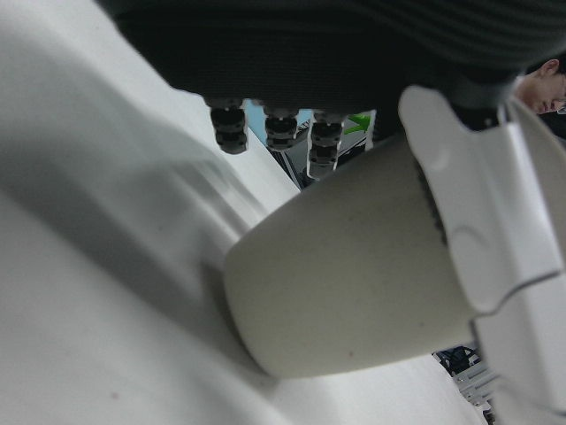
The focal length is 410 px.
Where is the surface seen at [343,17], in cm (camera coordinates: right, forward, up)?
(1.1, 7.5, 3.6)

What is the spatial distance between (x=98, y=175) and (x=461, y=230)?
0.357ft

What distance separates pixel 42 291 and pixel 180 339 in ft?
0.14

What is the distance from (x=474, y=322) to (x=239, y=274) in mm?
71

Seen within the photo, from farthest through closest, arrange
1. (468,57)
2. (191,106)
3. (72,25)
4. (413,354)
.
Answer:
(191,106)
(72,25)
(413,354)
(468,57)

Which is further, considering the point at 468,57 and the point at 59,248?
the point at 59,248

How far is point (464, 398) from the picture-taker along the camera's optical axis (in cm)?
69.8

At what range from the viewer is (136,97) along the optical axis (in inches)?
8.10

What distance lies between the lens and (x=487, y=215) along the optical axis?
0.07m

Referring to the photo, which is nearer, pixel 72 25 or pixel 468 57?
pixel 468 57

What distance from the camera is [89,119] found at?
150 millimetres

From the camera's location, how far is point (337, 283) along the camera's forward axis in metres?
0.11

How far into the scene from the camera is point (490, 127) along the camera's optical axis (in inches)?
2.90

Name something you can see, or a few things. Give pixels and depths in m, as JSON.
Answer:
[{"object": "cup", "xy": [355, 283], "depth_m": 0.105}]

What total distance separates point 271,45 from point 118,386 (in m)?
0.08

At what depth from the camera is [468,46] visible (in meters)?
0.06

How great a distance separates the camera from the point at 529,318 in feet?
0.24

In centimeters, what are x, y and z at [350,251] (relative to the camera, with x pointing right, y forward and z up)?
(1.7, 10.4, -1.0)
